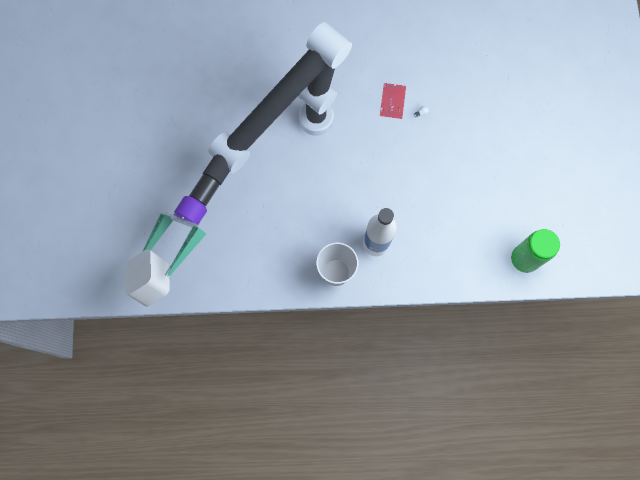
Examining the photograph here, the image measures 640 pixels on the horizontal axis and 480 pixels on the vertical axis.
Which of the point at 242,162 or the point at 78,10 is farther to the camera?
the point at 78,10

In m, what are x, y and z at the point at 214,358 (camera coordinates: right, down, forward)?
(-0.345, 0.388, 2.381)

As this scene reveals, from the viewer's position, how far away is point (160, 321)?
7.901ft

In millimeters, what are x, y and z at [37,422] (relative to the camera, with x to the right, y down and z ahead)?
(-903, 584, 2326)

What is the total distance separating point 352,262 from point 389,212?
19.4 centimetres

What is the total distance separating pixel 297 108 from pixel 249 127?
240 millimetres

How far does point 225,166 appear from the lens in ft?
5.074

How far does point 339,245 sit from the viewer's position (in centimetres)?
154.4

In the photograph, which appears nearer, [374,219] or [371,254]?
[374,219]

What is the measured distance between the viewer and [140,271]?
1.481m

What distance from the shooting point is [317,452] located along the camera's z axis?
231.2 centimetres

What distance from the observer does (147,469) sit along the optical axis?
7.529ft

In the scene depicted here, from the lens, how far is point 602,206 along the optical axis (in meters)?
1.668

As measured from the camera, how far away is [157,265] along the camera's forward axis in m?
1.495

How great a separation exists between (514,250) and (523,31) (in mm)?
559

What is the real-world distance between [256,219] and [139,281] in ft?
1.038

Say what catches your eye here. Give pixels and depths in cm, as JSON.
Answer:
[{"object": "jar", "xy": [535, 250], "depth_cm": 148.8}, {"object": "bottle", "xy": [379, 233], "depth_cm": 147.8}]

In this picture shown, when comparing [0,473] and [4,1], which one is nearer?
[4,1]
